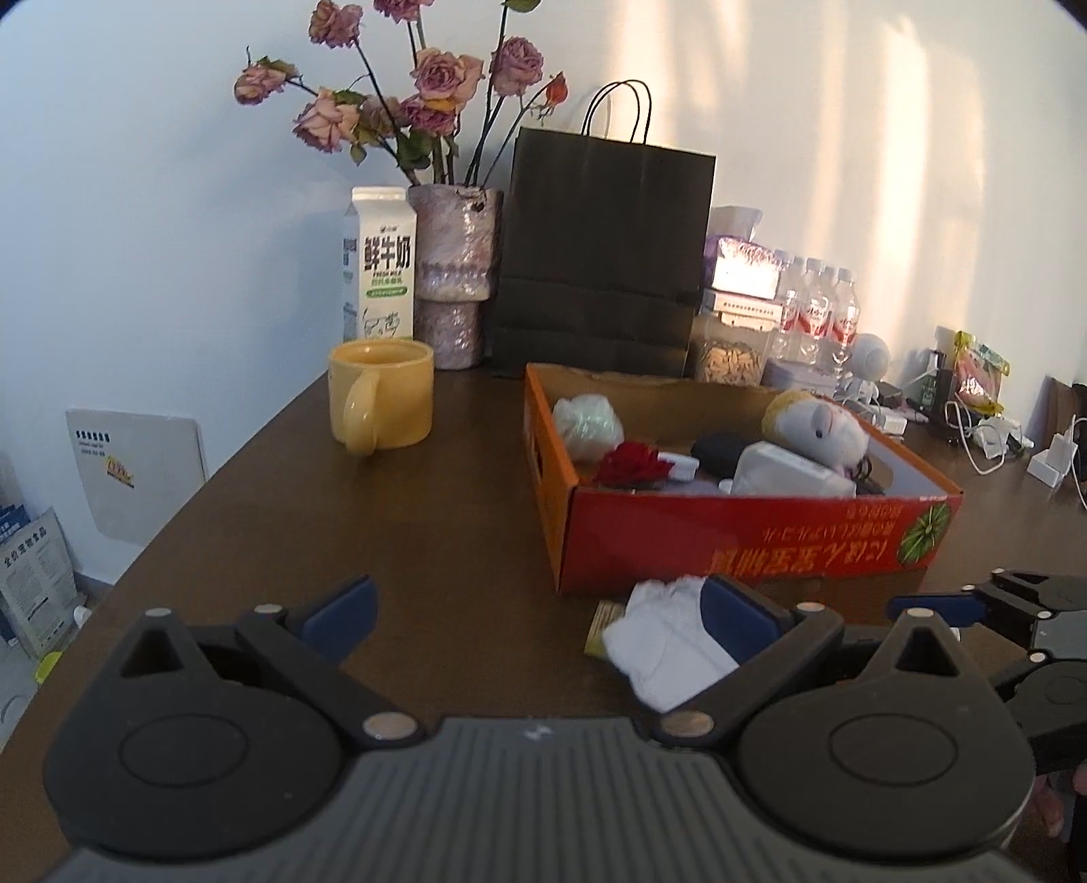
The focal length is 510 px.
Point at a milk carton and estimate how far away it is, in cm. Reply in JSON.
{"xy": [379, 222], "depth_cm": 51.8}
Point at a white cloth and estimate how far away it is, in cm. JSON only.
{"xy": [662, 645], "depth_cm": 23.2}
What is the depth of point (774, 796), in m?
0.043
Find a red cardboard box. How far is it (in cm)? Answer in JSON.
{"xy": [609, 541], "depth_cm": 26.6}
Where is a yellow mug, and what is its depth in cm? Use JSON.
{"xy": [379, 381], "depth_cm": 39.6}
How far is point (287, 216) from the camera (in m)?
0.658
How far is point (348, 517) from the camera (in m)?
0.334
